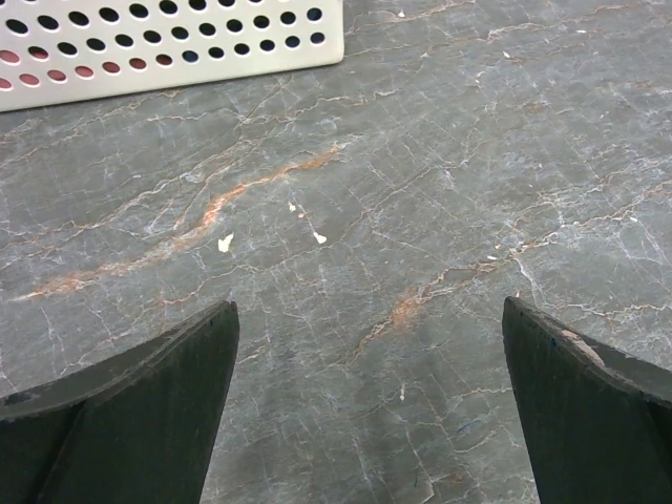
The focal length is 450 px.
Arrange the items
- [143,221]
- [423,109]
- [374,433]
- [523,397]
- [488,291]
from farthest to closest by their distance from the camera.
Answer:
[423,109] → [143,221] → [488,291] → [374,433] → [523,397]

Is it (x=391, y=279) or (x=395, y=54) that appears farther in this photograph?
(x=395, y=54)

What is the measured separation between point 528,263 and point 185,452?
17.1 cm

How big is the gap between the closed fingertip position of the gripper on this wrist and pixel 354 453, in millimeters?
69

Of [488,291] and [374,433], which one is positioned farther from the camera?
[488,291]

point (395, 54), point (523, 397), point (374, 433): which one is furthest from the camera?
point (395, 54)

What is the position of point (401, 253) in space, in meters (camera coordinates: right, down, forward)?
(0.033, 0.001, 0.222)

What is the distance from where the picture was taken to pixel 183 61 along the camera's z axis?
271 millimetres

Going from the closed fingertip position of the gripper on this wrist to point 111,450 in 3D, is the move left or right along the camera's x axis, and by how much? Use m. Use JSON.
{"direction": "left", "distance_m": 0.049}

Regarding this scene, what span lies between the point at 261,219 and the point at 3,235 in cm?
13.3

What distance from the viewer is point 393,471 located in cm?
17.6

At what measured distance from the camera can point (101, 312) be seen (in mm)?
221

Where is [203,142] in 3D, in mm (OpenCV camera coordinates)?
(-76, -63, 268)

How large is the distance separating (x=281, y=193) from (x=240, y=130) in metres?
0.053

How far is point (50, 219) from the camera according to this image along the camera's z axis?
0.249 metres

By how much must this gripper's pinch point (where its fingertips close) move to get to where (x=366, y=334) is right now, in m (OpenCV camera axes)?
(0.003, 0.018, 0.055)

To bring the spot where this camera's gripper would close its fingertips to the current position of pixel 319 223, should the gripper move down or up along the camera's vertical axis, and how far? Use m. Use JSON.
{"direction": "up", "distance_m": 0.034}

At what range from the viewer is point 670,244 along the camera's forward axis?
21.2cm

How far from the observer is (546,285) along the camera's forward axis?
20.8cm

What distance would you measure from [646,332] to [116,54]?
1.006 feet

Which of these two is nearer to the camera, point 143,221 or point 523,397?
point 523,397

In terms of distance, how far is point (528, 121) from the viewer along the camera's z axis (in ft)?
0.845

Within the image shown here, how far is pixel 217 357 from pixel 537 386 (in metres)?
0.087

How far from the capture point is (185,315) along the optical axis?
0.216 metres

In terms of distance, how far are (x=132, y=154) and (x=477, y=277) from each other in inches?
7.96

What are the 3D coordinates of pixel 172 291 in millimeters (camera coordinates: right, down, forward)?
(-77, 19, 223)

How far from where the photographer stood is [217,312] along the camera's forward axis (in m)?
0.133
